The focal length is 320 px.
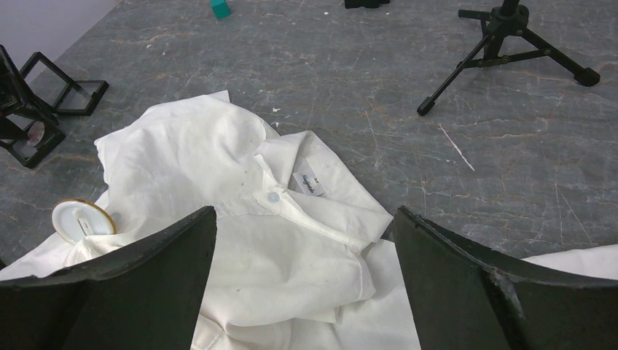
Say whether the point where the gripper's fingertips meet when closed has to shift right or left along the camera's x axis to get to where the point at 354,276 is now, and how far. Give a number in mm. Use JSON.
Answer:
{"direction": "right", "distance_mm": 42}

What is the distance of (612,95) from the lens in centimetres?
34.1

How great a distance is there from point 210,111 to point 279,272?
20.8 centimetres

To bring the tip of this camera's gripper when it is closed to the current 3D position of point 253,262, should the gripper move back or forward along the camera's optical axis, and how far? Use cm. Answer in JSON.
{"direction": "forward", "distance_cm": 11.7}

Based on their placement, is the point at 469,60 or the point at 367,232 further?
the point at 469,60

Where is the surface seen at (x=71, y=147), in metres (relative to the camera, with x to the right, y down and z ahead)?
(-0.361, -0.044, 0.479)

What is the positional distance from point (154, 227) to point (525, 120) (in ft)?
1.274

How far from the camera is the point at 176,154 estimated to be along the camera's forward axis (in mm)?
335

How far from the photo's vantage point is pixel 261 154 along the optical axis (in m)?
0.328

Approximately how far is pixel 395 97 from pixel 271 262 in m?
0.258

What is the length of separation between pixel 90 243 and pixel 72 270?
0.537ft

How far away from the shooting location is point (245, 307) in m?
0.237

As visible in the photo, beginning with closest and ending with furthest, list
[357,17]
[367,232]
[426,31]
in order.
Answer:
[367,232] → [426,31] → [357,17]

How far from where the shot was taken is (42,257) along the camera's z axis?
381 mm

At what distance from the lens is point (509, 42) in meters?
0.402

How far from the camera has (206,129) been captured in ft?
1.187

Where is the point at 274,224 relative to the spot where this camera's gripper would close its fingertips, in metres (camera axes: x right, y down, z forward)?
(-0.030, 0.030, 0.154)

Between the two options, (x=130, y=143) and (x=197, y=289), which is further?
(x=130, y=143)

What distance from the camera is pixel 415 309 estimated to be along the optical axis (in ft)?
0.390

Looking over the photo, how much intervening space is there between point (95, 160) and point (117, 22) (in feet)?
1.123

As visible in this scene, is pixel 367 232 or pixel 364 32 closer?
pixel 367 232

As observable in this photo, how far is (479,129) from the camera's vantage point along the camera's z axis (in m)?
0.354

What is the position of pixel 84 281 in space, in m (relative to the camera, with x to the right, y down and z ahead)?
(-0.045, 0.021, 0.063)

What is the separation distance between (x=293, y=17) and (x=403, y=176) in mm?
339

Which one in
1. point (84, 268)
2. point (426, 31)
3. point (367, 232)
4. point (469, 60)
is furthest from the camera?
point (426, 31)

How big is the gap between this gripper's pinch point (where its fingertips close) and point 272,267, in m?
0.141

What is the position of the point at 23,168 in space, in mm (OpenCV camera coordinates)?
(-435, -11, 478)
